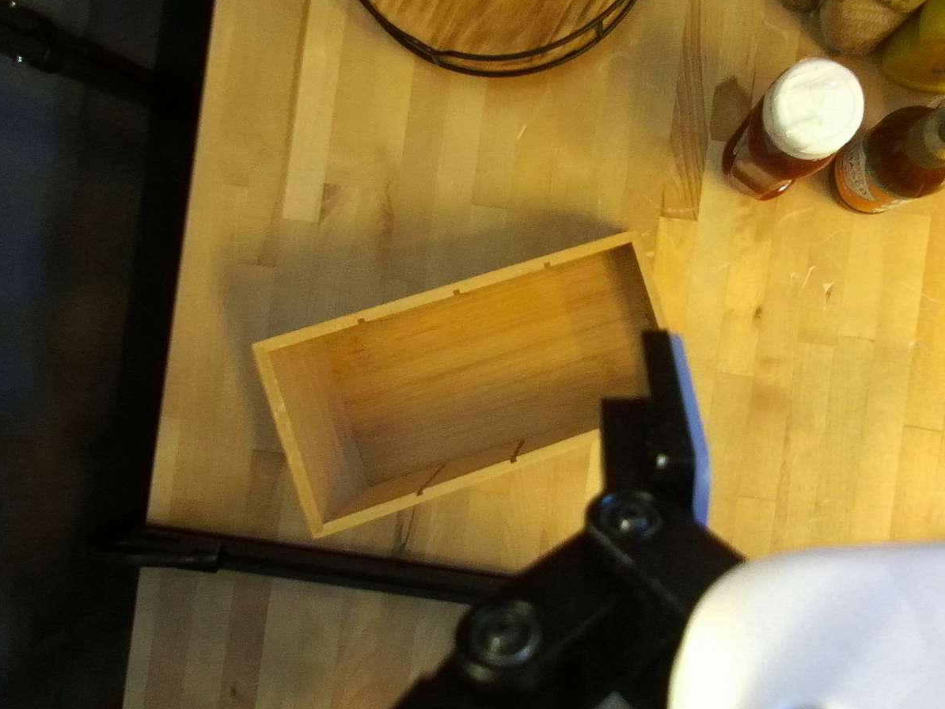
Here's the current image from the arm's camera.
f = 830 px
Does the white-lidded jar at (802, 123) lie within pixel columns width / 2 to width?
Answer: Yes
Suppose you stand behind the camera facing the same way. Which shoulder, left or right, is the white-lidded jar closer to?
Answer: Right
